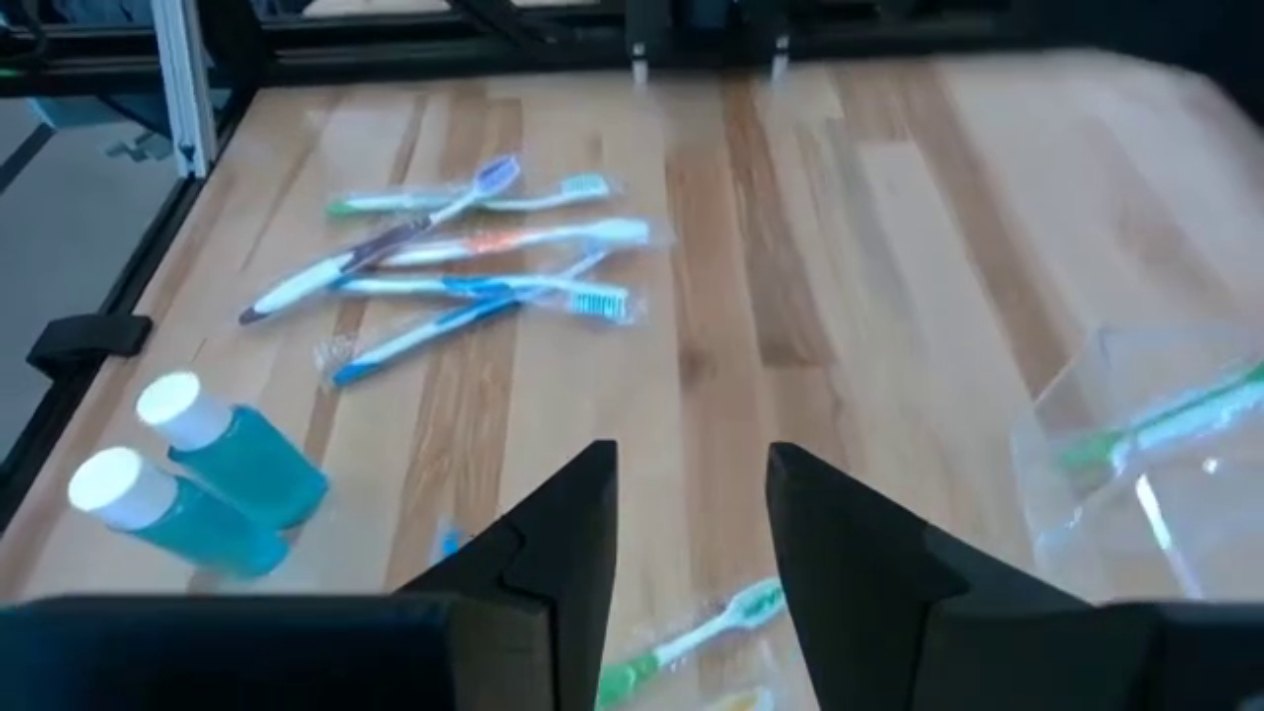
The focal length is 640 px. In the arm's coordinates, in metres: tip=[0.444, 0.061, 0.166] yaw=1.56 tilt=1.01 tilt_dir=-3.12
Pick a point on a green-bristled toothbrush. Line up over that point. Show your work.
Green-bristled toothbrush: pixel (1209, 407)
Going straight down, the gripper lands at: (681, 680)
Error right in the image ≈ 0.197 m
Error up in the image ≈ 0.078 m
Image right, in the arm's axes = (cos(yaw), sin(yaw)) = (cos(1.56), sin(1.56)) = (0.011, 1.000)
Image up, in the arm's axes = (-sin(yaw), cos(yaw)) = (-1.000, 0.011)
Move = error right × image right + error up × image up = 0.197 × (0.011, 1.000) + 0.078 × (-1.000, 0.011) = (-0.076, 0.198) m
New position = tip + move = (0.444, 0.061) + (-0.076, 0.198) = (0.368, 0.259) m
Distance to move = √((-0.076)² + 0.198²) = 0.212 m
Lined up before moving (within 0.02 m)? 0.212 ≥ 0.02, so no
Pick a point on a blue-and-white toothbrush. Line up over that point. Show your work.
Blue-and-white toothbrush: pixel (380, 356)
Going straight down, the gripper lands at: (681, 680)
Error right in the image ≈ -0.155 m
Error up in the image ≈ 0.154 m
Image right, in the arm's axes = (cos(yaw), sin(yaw)) = (cos(1.56), sin(1.56)) = (0.011, 1.000)
Image up, in the arm's axes = (-sin(yaw), cos(yaw)) = (-1.000, 0.011)
Move = error right × image right + error up × image up = -0.155 × (0.011, 1.000) + 0.154 × (-1.000, 0.011) = (-0.156, -0.153) m
New position = tip + move = (0.444, 0.061) + (-0.156, -0.153) = (0.288, -0.092) m
Distance to move = √((-0.156)² + (-0.153)²) = 0.219 m
Lined up before moving (within 0.02 m)? 0.219 ≥ 0.02, so no
